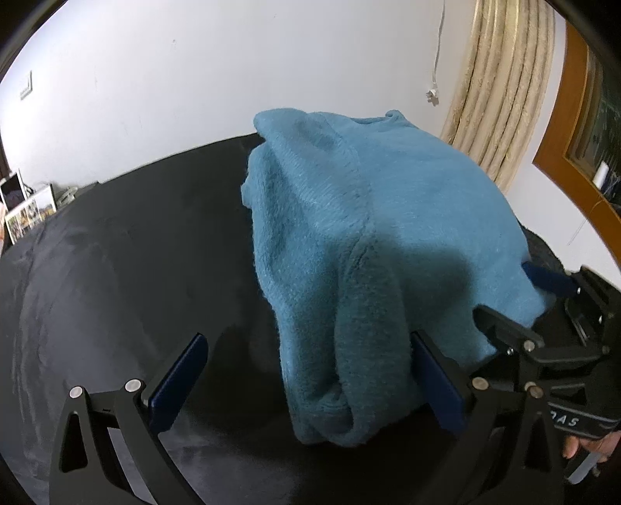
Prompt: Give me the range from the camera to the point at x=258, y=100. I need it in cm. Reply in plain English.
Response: The camera sees the point at x=258, y=100 at a depth of 59.7 centimeters.

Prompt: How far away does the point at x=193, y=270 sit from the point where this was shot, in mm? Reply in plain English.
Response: Looking through the camera, the point at x=193, y=270 is about 135 millimeters away.

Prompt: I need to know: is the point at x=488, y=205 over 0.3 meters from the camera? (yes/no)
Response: No

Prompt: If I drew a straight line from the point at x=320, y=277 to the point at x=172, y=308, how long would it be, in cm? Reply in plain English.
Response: The distance of the point at x=320, y=277 from the point at x=172, y=308 is about 8.5 centimeters.

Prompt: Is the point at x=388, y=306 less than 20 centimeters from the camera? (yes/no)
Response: Yes

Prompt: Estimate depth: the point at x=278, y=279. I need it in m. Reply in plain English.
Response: The point at x=278, y=279 is at a depth of 0.104 meters.

